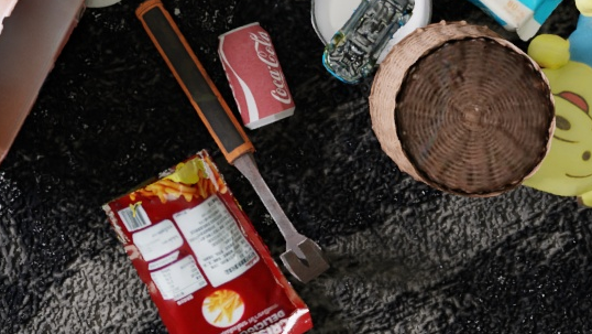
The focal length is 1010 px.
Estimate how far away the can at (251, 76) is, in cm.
99.2
